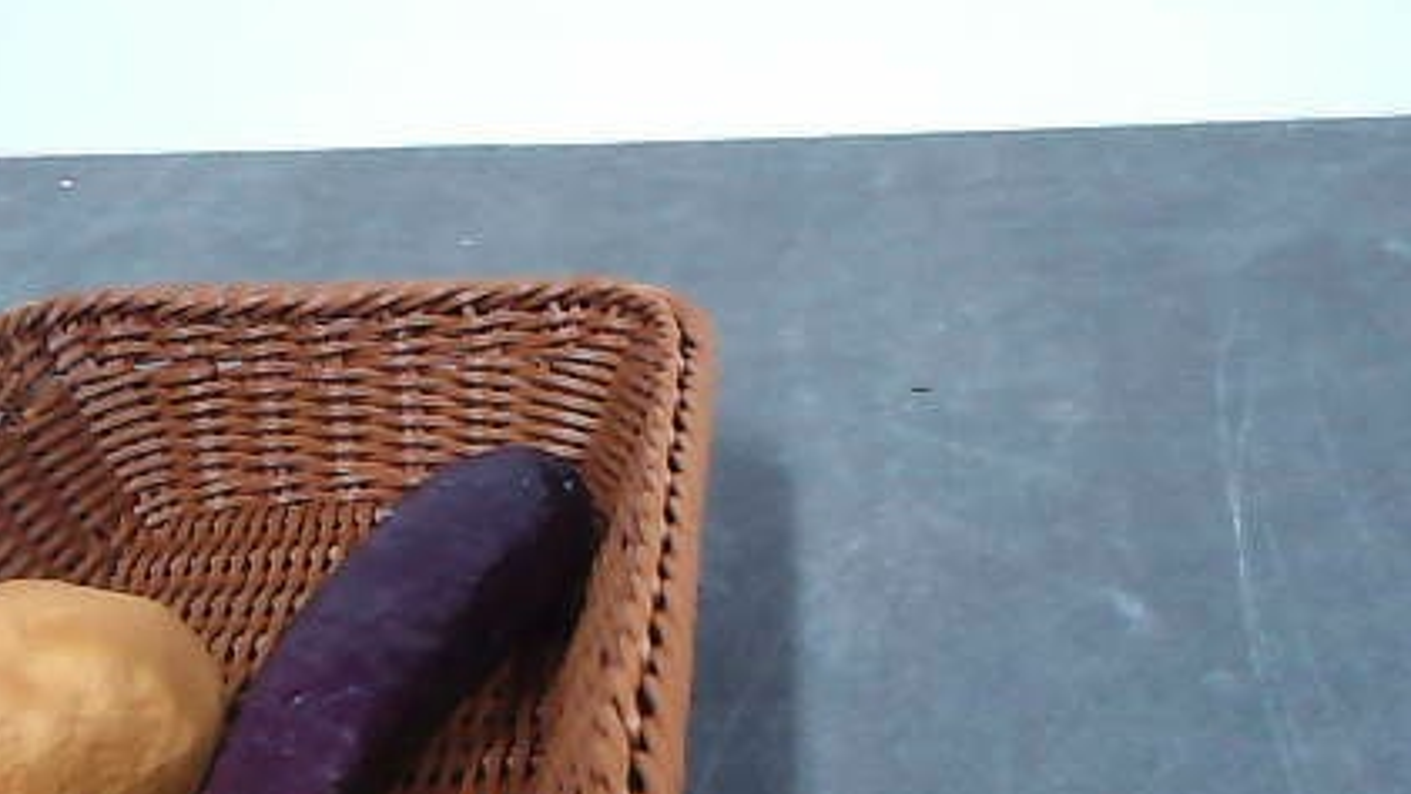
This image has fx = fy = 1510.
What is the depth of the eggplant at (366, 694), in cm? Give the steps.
Physical size ≈ 3.7 cm
Endpoints: (291, 625), (419, 743)
Apparent size = √((419 - 291)² + (743 - 625)²) = 174 px
Distance from the camera = focal length · physical size / apparent size = 1510 · 3.7 / 174 = 32.1 cm
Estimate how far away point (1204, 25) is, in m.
0.672
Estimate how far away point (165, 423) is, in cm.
41.2
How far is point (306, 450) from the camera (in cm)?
41.5
